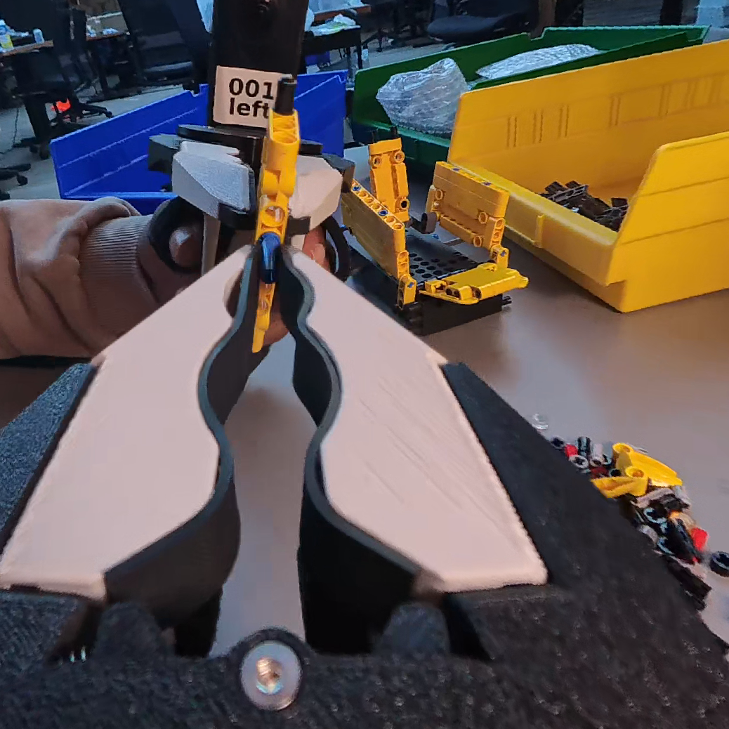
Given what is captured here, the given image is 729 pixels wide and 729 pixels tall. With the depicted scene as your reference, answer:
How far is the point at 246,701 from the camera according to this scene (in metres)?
0.052

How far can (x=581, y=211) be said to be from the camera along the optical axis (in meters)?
0.406

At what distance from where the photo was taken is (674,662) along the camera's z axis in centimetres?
6.5

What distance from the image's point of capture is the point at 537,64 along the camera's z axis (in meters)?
0.602

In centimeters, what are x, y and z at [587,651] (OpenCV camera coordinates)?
(2.1, 2.8, 6.5)

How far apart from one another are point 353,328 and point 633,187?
0.498 m

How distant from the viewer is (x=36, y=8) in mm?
4213

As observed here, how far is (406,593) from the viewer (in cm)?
7.0

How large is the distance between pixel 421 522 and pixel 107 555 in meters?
0.038

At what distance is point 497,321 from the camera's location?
36.2cm

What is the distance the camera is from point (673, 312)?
357 millimetres

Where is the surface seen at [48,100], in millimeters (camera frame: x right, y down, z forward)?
(-2588, -2161, 4065)

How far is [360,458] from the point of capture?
8.1 centimetres

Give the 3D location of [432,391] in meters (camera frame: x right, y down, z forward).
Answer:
(0.010, 0.003, 0.093)
